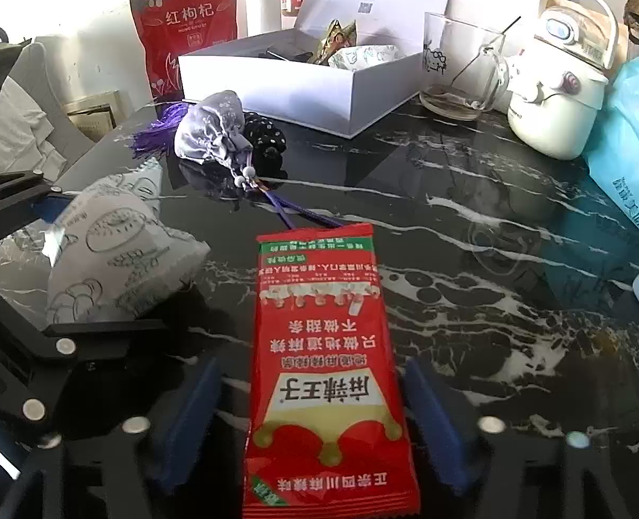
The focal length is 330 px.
### Checking: how far is the point at 267,131 from my camera right now, in inches?
Roughly 8.5 inches.

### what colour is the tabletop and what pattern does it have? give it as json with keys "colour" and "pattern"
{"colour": "black", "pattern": "white marble veins"}

### What is the Euclidean distance between the point at 267,131 and the red snack packet at 325,384, in inches?
Roughly 6.9 inches.

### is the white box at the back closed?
no, it's open

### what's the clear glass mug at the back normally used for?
it's normally used for holding drinks.

